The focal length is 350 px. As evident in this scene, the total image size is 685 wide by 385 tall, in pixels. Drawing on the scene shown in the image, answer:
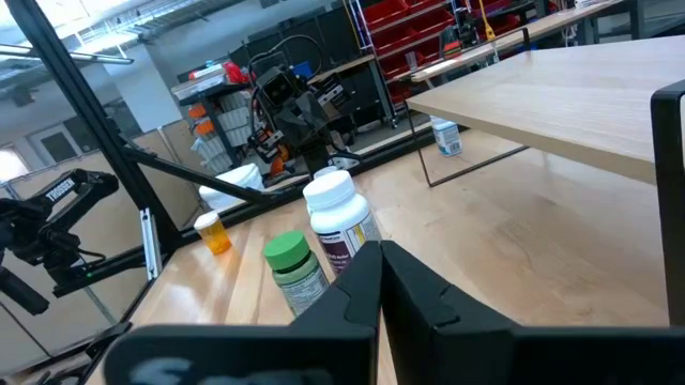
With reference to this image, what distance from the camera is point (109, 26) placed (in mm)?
3941

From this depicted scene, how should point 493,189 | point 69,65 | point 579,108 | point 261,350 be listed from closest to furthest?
point 261,350, point 579,108, point 493,189, point 69,65

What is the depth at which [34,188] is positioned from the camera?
1882mm

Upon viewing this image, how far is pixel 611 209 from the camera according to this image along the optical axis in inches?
14.18

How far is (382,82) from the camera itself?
159.90 inches

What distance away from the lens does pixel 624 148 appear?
175 millimetres

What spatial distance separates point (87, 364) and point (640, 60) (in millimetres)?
706

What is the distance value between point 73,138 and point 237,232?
3.864 meters

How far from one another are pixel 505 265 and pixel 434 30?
3797 millimetres

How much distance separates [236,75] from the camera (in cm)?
260.1

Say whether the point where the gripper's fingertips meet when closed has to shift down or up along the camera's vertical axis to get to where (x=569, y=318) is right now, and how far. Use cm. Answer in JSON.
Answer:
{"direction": "down", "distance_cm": 7.7}

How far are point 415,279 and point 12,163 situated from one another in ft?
14.189

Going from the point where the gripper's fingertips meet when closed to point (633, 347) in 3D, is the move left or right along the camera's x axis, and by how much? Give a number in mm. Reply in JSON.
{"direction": "right", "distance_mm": 18}

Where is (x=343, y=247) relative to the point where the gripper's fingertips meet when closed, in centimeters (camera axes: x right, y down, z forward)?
(-1.2, 3.1, 21.8)

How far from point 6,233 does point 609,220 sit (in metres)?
0.946

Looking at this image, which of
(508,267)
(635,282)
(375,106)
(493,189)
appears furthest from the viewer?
(375,106)

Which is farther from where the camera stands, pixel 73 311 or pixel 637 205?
pixel 73 311

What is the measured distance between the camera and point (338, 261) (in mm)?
339

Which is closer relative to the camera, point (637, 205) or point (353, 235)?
point (353, 235)

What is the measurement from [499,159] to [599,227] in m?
0.239

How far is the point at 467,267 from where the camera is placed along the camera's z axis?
36.0 cm

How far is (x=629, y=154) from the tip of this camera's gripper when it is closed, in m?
0.145

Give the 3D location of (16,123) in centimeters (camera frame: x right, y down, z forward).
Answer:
(-328.5, -71.1, 345.6)

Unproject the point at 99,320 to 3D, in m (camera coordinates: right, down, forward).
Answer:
(-1.470, 0.754, 2.062)

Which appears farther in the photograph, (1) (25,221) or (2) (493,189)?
(1) (25,221)

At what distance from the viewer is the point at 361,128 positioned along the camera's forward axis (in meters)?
4.659

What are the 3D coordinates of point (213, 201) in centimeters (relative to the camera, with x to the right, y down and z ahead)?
(-88.5, 4.9, 234.9)
